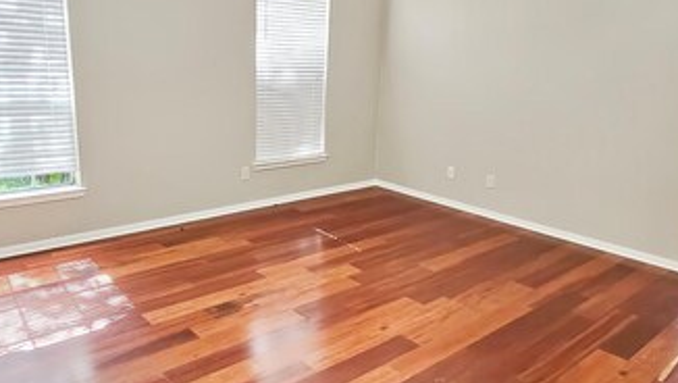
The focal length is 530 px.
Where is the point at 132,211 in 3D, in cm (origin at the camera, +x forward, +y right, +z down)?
(440, -171, 16)

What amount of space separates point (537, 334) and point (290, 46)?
341cm

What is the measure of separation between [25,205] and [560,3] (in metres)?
4.43

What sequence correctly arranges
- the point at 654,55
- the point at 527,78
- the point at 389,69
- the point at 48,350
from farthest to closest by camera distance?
the point at 389,69, the point at 527,78, the point at 654,55, the point at 48,350

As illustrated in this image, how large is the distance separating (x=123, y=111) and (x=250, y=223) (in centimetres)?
141

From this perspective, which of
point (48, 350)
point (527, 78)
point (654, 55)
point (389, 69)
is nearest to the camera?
point (48, 350)

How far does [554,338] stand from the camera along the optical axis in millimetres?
3035

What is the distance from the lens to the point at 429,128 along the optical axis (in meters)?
5.58

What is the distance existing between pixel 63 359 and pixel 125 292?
722mm

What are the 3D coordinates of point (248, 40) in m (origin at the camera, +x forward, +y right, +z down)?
(4.75, -0.82, -1.36)

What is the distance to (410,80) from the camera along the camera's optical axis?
566 centimetres

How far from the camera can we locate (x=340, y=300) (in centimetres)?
337

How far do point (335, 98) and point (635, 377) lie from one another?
150 inches

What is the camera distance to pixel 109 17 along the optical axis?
12.9 ft

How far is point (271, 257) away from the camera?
158 inches

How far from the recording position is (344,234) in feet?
15.0

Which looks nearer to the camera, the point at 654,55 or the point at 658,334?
the point at 658,334

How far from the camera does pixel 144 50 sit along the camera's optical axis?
4166mm

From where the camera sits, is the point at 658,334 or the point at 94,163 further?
the point at 94,163

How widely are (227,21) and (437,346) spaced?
10.5 ft

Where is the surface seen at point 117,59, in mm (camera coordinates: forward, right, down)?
(4042, -1702, -1017)

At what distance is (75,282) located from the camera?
347cm

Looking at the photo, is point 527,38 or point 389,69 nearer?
point 527,38
